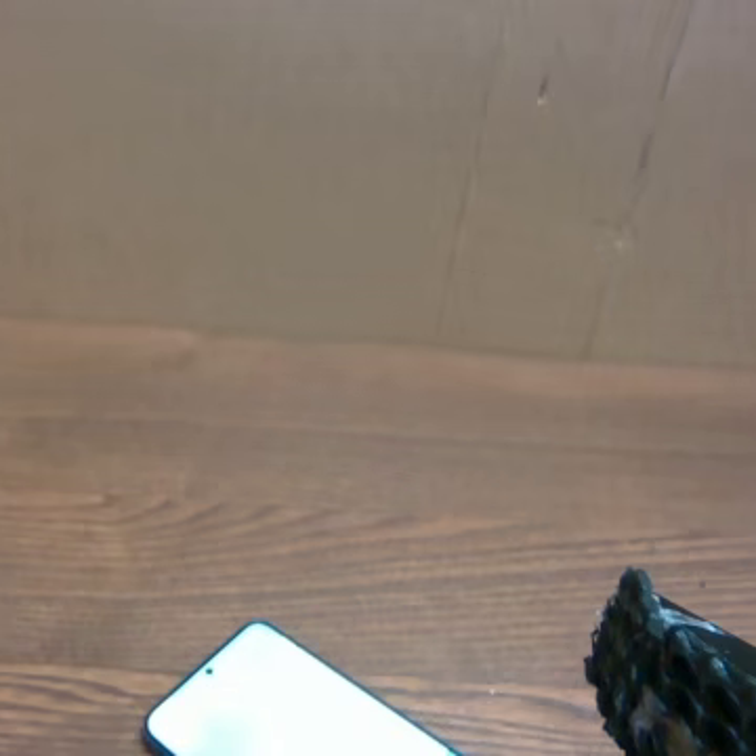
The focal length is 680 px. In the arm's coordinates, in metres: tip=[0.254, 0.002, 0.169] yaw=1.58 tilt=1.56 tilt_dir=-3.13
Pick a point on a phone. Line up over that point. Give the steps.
Phone: at (265, 702)
Spot straight below the gripper: below the image
Gap right in the image ≈ 0.008 m
Gap up in the image ≈ 0.120 m
Image right, in the arm's axes = (cos(yaw), sin(yaw)) = (cos(1.58), sin(1.58)) = (-0.009, 1.000)
Image up, in the arm's axes = (-sin(yaw), cos(yaw)) = (-1.000, -0.009)
Move = gap right × image right + gap up × image up = 0.008 × (-0.009, 1.000) + 0.120 × (-1.000, -0.009) = (-0.120, 0.007) m
Goal = tip + move = (0.254, 0.002) + (-0.120, 0.007) = (0.134, 0.009) m
Length of the move = √((-0.120)² + 0.007²) = 0.120 m
Lined up to begin with (within 0.02 m)? 0.120 ≥ 0.02, so no
